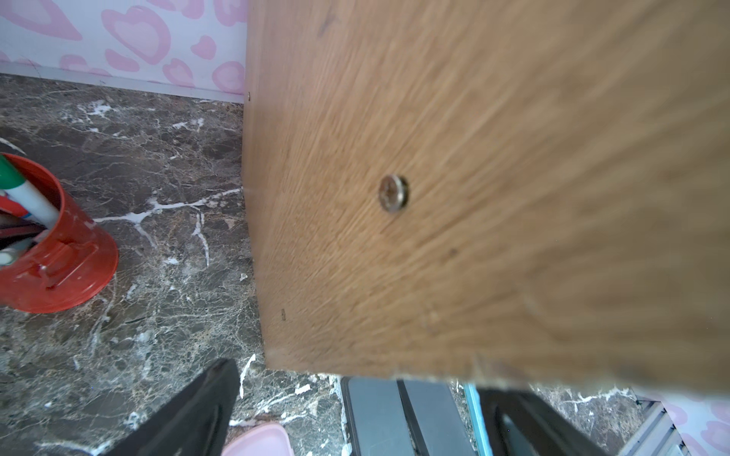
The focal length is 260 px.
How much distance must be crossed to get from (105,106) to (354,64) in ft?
1.494

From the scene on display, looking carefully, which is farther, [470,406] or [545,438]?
[470,406]

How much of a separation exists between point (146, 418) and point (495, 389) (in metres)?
0.323

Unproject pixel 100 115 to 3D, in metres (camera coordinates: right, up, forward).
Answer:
(-0.343, 0.140, 0.341)

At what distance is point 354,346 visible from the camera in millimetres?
82

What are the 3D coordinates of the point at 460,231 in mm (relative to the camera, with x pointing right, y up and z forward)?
(18, -1, 43)

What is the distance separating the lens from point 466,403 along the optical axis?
0.391 metres

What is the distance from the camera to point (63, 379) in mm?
237

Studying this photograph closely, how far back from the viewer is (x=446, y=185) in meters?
0.045

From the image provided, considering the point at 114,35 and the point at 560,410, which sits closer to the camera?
the point at 114,35

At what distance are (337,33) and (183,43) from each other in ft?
1.419

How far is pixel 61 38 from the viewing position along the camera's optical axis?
0.330 meters

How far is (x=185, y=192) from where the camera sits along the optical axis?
1.134 ft

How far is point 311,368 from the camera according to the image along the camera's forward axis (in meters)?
0.129

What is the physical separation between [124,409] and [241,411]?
4.18 inches

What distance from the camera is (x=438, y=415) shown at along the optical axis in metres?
0.340

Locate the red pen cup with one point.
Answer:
(50, 244)

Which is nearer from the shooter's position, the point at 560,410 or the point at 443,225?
the point at 443,225
